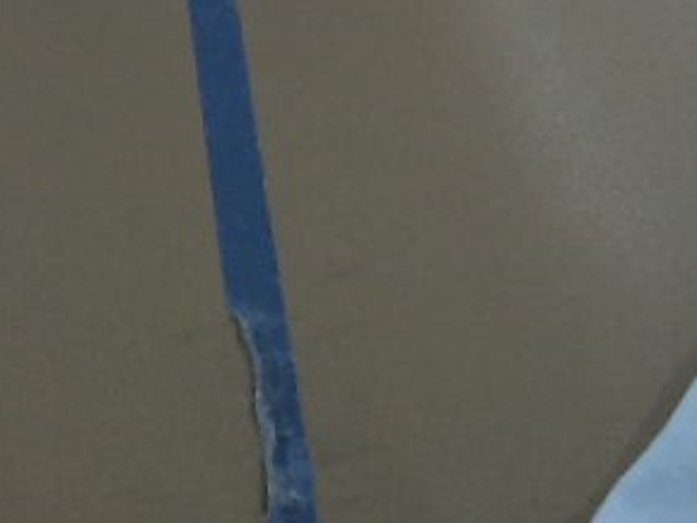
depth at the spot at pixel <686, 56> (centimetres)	21.9
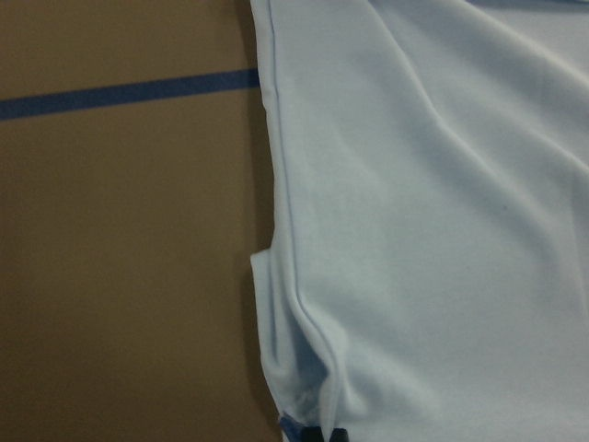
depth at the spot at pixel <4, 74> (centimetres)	19.7
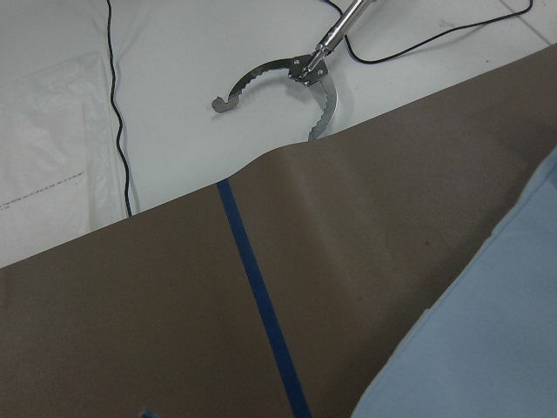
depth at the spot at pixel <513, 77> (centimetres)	33.2
